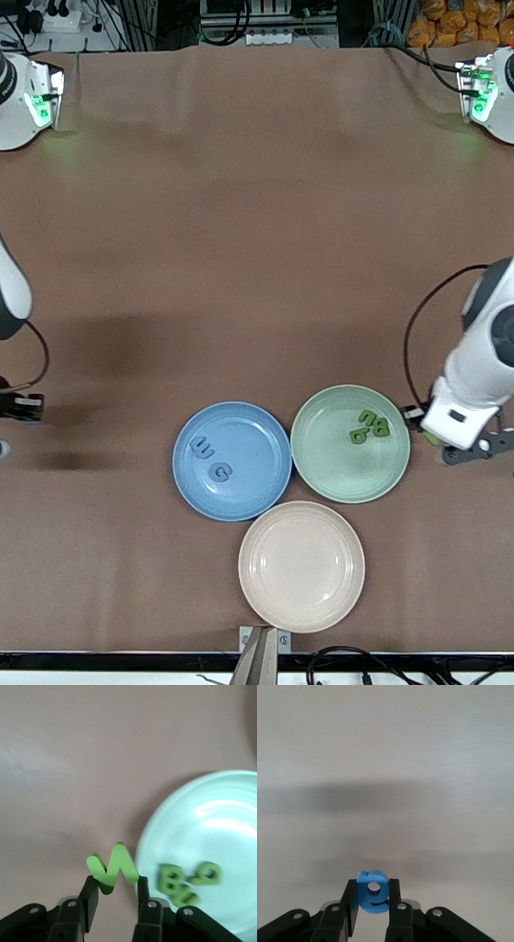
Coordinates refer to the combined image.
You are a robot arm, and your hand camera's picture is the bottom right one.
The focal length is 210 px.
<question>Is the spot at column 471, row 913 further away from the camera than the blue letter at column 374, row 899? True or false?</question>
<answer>true</answer>
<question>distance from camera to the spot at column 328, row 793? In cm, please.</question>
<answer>20.9 centimeters</answer>
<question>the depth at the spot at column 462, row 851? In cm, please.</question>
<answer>20.4 centimeters</answer>
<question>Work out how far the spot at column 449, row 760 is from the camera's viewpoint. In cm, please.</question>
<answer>19.2 centimeters</answer>
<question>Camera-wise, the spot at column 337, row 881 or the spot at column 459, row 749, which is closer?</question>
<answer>the spot at column 459, row 749</answer>
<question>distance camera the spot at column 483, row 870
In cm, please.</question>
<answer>20.4 centimeters</answer>
